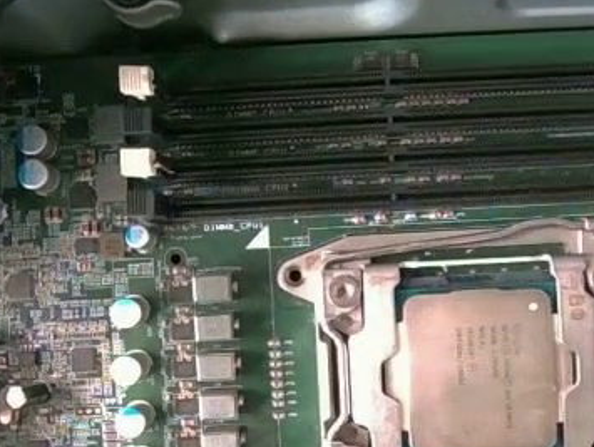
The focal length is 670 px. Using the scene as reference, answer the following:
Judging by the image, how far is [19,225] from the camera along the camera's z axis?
0.184 metres

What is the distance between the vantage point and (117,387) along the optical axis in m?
0.178

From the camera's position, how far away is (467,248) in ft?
0.577

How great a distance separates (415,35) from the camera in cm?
18.7

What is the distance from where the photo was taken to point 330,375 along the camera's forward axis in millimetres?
173

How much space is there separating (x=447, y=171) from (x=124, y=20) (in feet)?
0.297

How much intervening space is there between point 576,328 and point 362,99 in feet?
0.272

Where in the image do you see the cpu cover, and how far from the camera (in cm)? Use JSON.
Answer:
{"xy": [370, 370], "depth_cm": 17.0}

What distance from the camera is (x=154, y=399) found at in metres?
0.178

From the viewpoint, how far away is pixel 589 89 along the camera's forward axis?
179 mm

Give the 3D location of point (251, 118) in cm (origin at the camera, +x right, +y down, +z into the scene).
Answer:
(-1.2, -2.8, 18.3)

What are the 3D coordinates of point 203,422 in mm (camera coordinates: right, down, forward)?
(-25, 53, 175)

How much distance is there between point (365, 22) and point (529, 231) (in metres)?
0.071

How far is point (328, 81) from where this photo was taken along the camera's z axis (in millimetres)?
180

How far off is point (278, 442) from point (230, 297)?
0.042 metres
